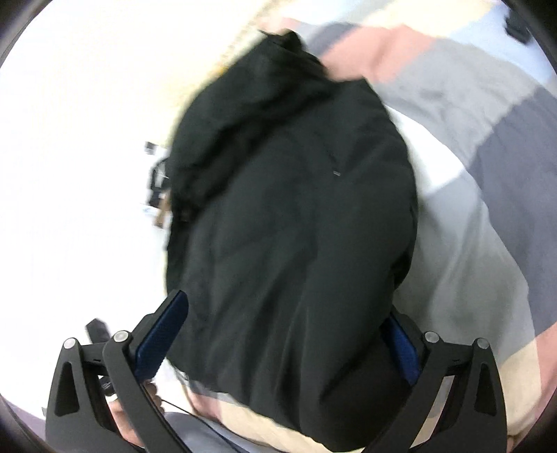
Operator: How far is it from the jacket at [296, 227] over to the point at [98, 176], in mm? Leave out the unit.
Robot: 1792
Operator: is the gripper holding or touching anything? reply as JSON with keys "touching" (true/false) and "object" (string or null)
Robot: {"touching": true, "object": "black garment"}
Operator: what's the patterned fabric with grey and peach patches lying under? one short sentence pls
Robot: The patterned fabric is under the black garment.
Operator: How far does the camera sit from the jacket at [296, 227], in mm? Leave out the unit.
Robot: 192
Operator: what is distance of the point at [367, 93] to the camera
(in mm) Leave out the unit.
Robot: 165
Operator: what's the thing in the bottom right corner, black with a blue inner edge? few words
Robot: one of the gripper's fingers
